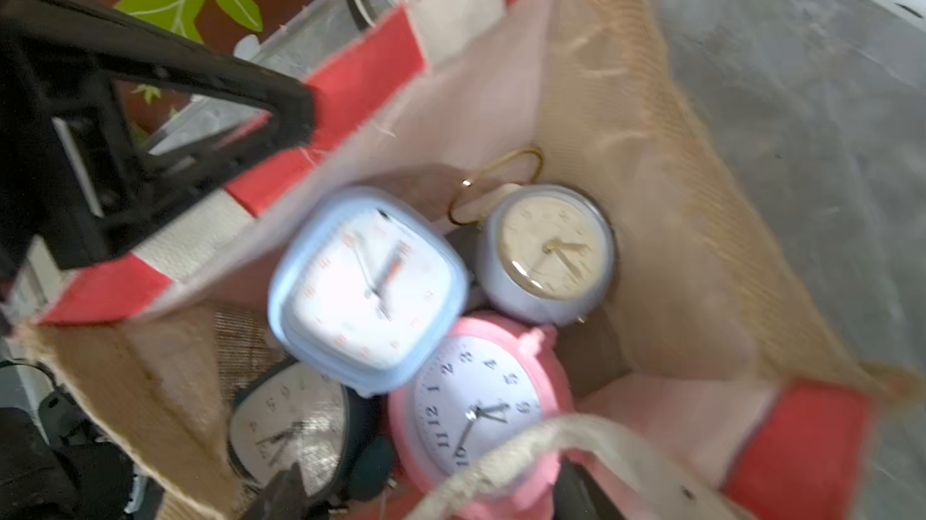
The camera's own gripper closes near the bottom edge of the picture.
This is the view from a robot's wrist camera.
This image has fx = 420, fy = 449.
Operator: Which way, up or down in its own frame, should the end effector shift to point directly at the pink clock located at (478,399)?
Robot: In gripper coordinates, the vertical direction toward the pink clock located at (478,399) is down.
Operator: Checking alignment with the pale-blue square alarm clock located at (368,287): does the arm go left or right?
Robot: I'm going with left.
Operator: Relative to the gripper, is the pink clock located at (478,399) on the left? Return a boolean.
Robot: False
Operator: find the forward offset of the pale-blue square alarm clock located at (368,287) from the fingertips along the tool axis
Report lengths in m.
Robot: Looks like 0.124 meters.
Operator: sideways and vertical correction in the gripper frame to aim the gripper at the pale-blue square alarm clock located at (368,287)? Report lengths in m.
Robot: The gripper should go 0.027 meters left and 0.024 meters down.
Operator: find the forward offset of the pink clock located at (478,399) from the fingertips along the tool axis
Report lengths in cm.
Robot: 12.6 centimeters ahead.
